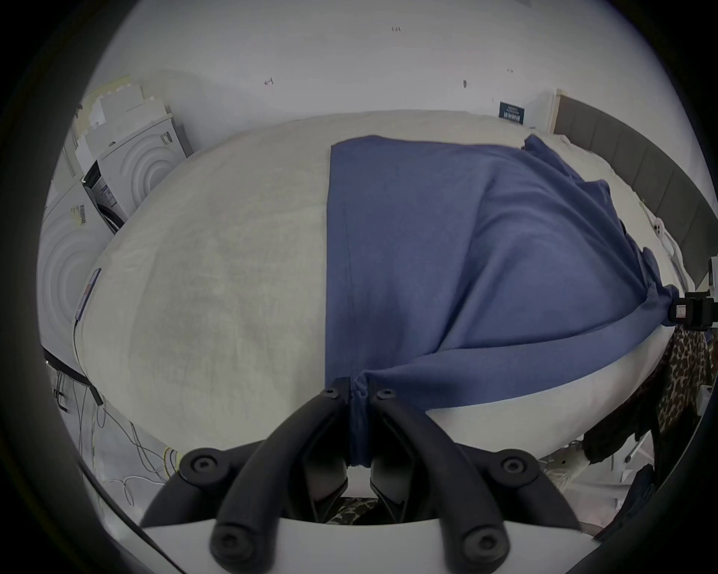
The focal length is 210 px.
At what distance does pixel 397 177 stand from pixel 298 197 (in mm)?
131

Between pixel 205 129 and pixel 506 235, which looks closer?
pixel 506 235

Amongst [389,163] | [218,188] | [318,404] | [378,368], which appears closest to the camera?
[318,404]

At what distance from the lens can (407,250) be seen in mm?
171

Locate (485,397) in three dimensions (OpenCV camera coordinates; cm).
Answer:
(7.6, 6.6, 10.3)

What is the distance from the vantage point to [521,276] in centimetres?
14.5

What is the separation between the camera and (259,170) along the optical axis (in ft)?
1.12

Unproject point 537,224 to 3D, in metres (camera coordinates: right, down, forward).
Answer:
(0.199, -0.071, 0.176)

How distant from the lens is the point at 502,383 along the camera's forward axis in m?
0.10

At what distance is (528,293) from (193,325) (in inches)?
11.43

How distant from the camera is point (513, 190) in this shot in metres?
0.22

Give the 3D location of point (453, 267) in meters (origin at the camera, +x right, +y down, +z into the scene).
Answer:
(0.073, -0.016, 0.155)

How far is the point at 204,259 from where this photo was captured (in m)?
0.20

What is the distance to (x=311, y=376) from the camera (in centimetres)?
12.4

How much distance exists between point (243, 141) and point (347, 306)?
0.87 meters

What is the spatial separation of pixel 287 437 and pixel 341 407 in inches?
1.11

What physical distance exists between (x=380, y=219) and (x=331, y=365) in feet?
0.46

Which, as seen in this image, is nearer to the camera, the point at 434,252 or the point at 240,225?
the point at 434,252

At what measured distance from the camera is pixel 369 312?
0.14 meters

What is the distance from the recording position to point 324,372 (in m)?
0.12

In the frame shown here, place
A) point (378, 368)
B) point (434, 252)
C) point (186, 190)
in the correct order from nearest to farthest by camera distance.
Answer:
point (378, 368), point (434, 252), point (186, 190)

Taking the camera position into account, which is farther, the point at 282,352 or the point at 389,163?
the point at 389,163

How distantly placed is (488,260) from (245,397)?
211mm
